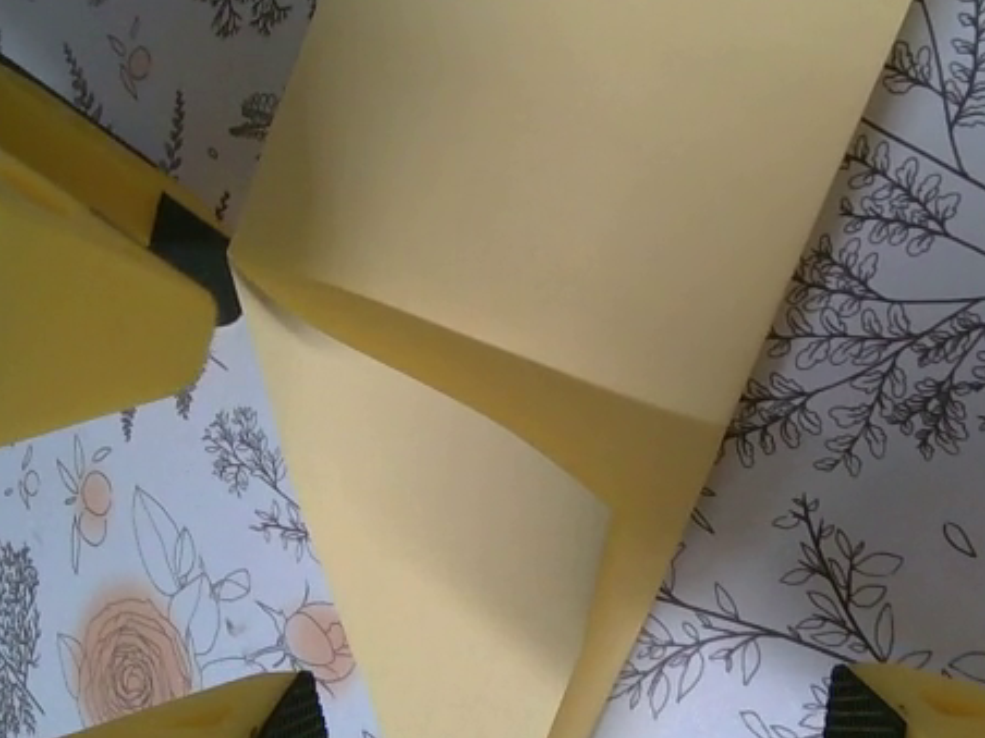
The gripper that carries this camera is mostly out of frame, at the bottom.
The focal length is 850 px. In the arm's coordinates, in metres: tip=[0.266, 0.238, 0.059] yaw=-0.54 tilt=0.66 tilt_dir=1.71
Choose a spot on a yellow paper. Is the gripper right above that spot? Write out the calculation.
Yellow paper: pixel (582, 81)
Going straight down, the gripper lands at: (702, 622)
Gap right in the picture ≈ -0.016 m
Gap up in the picture ≈ 0.088 m
Picture right, in the arm's axes = (cos(yaw), sin(yaw)) = (cos(-0.54), sin(-0.54)) = (0.858, -0.514)
Picture up, in the arm's axes = (-sin(yaw), cos(yaw)) = (0.514, 0.858)
Move = gap right × picture right + gap up × picture up = -0.016 × (0.858, -0.514) + 0.088 × (0.514, 0.858) = (0.032, 0.084) m
Target = tip + move = (0.266, 0.238) + (0.032, 0.084) = (0.298, 0.322) m
Distance to move = √(0.032² + 0.084²) = 0.090 m
Lined up (within 0.02 m)? 0.090 ≥ 0.02, so no
